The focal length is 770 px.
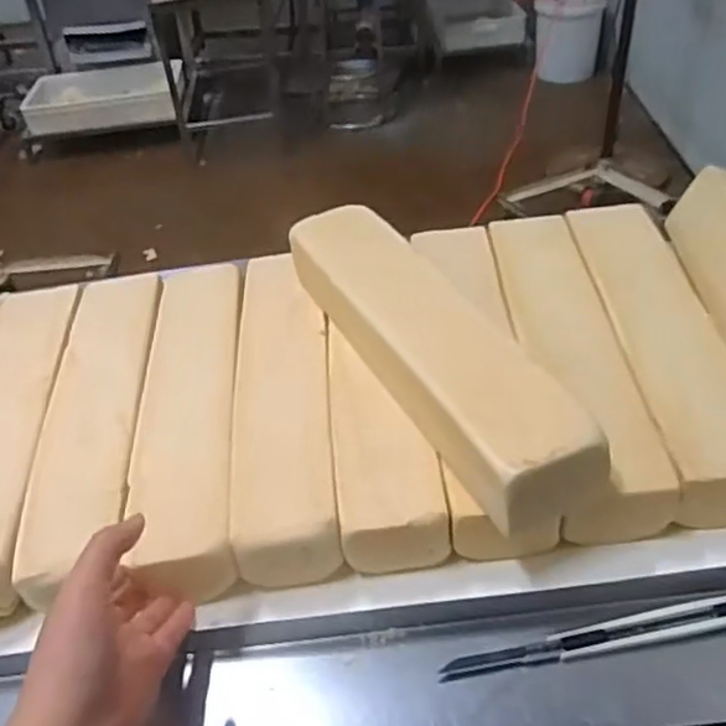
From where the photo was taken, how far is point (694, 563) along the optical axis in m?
0.50

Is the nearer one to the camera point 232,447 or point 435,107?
point 232,447

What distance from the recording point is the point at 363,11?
255.4 cm

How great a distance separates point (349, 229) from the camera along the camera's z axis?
65.5 centimetres

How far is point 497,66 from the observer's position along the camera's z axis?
2718 mm

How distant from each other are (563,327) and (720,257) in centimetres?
15.0

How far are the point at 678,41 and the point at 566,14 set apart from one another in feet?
1.33

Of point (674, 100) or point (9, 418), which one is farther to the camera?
point (674, 100)

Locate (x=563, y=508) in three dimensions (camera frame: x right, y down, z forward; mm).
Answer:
(129, 94, 496)

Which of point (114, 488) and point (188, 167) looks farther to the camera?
point (188, 167)

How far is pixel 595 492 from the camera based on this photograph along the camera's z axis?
48.7cm

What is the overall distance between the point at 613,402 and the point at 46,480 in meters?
0.41

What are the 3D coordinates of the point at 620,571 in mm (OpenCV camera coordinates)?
(170, 138, 508)

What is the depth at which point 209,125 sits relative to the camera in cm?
275.3

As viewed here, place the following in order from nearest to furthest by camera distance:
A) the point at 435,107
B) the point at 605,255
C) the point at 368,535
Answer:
the point at 368,535 → the point at 605,255 → the point at 435,107

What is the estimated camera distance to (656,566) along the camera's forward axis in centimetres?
50.5

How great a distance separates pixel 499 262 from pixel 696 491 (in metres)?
0.28

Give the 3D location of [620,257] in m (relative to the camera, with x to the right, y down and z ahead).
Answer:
(0.226, -0.093, 0.676)

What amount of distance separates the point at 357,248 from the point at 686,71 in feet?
7.07

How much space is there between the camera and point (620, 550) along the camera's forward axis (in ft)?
1.71

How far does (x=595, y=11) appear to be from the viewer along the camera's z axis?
2538mm

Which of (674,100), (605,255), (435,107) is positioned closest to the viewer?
(605,255)

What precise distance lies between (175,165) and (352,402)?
7.272 ft
